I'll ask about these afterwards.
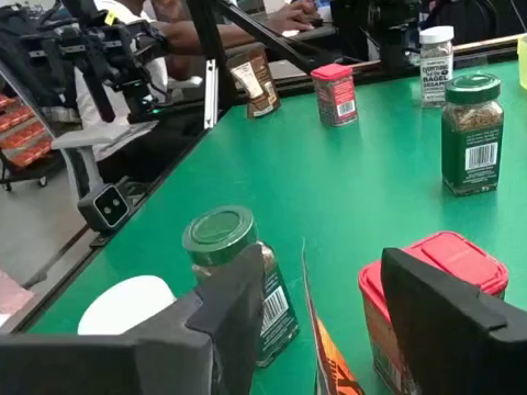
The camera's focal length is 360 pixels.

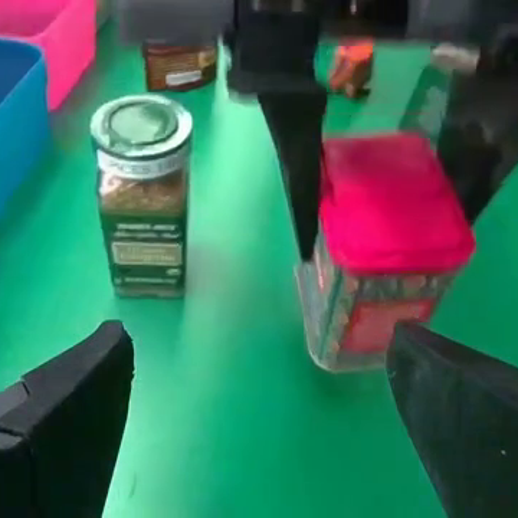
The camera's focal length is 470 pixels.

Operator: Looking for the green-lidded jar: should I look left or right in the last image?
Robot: left
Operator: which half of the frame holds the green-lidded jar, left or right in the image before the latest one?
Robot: right
